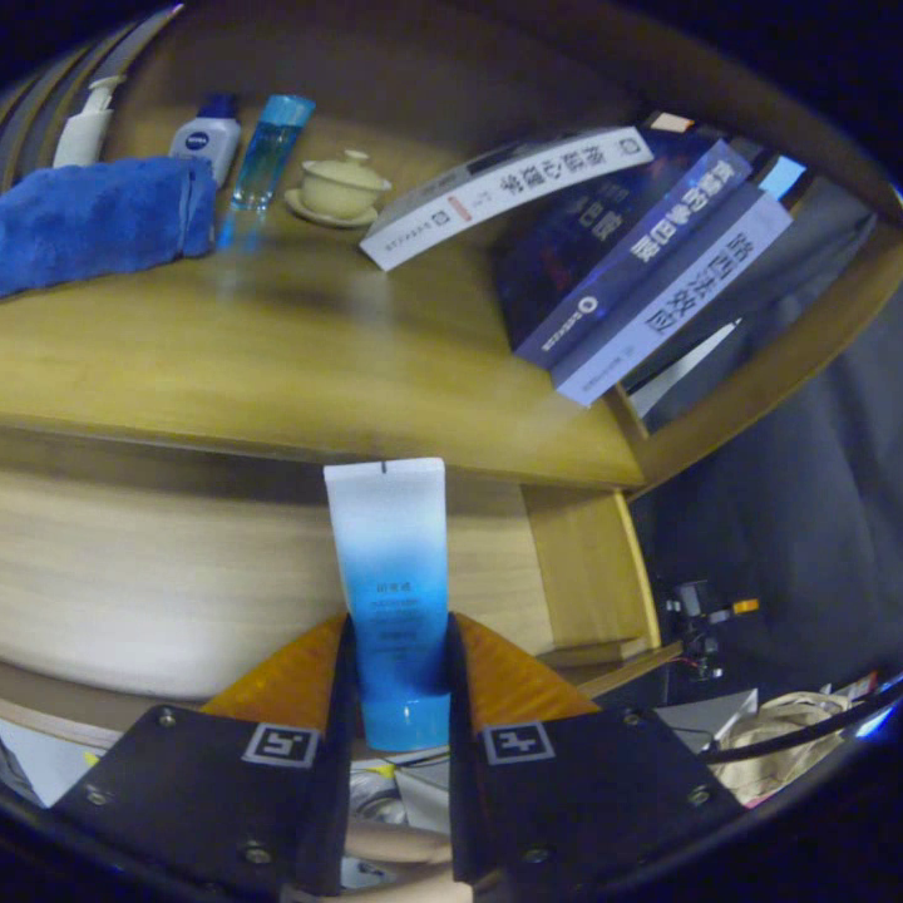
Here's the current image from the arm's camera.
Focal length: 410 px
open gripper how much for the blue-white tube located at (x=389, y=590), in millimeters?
It's about 32 mm across.

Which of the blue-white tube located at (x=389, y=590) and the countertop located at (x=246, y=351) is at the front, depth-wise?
That's the blue-white tube.

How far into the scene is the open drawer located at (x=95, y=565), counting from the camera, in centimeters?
Estimated at 19.9 cm.

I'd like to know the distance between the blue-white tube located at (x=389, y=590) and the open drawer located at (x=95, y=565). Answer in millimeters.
Around 209 mm.

